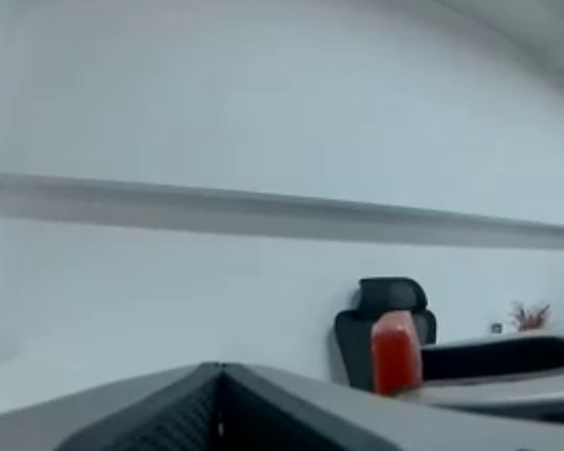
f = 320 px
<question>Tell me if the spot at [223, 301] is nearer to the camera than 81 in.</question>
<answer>Yes.</answer>
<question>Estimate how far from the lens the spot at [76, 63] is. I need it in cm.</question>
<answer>104.3 cm.</answer>
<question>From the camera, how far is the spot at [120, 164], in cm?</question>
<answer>104.8 cm.</answer>
